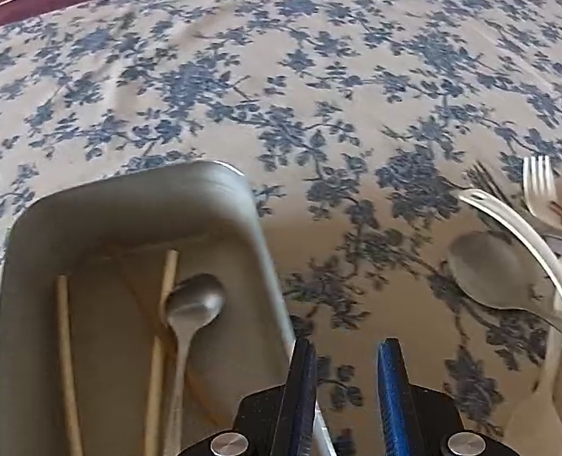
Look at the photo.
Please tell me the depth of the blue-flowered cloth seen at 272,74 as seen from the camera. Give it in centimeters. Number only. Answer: 39.2
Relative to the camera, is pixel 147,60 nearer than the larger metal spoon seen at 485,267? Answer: No.
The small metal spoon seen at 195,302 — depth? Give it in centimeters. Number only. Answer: 23.8
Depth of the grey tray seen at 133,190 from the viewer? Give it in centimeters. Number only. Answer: 23.6
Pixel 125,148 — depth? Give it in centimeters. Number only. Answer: 33.3
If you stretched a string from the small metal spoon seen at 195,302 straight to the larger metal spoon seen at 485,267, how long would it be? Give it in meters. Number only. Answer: 0.159
